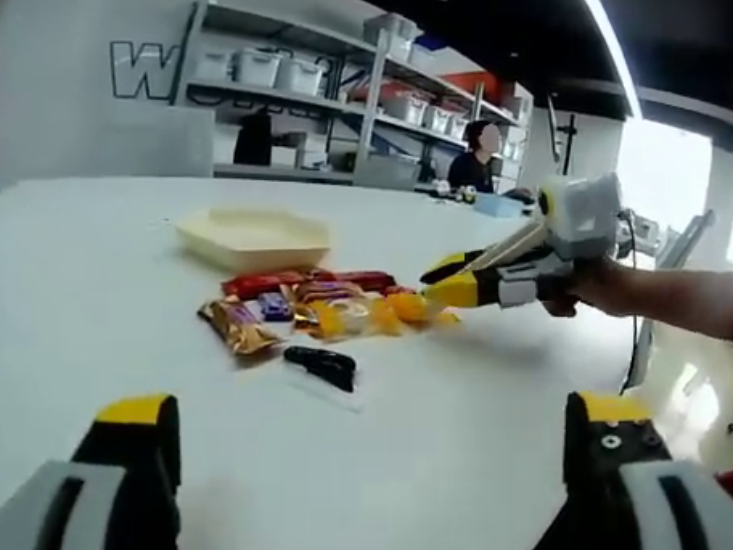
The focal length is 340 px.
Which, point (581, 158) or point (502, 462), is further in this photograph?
point (581, 158)

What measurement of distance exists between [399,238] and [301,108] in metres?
2.474

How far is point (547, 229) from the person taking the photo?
27.0 centimetres

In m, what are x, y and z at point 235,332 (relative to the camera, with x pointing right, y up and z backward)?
(-0.094, -0.042, -0.228)

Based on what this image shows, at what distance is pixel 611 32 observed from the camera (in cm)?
191.8

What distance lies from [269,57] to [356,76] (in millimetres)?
1205

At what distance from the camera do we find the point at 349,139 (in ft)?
9.734

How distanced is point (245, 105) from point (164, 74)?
742 millimetres

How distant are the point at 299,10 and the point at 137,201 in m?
2.728

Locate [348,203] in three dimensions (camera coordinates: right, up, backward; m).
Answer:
(-0.054, 0.206, -0.964)

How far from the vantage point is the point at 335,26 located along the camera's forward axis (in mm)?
2526

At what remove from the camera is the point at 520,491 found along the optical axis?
14.4 centimetres

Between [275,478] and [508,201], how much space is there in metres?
1.545

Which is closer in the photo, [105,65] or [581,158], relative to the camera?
[105,65]

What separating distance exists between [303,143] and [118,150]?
180.1 cm

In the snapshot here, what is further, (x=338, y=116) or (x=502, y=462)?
(x=338, y=116)

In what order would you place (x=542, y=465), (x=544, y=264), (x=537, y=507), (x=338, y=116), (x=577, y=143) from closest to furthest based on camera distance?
(x=537, y=507) → (x=542, y=465) → (x=544, y=264) → (x=338, y=116) → (x=577, y=143)

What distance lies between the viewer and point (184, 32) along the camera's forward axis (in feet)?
5.912

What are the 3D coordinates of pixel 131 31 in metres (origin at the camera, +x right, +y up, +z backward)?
(-1.743, 1.731, -1.524)

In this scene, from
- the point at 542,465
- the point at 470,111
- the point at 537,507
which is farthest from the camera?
the point at 470,111

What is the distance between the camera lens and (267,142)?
2.369 meters

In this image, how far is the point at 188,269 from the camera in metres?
0.341

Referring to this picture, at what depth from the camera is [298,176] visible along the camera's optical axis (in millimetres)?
2504
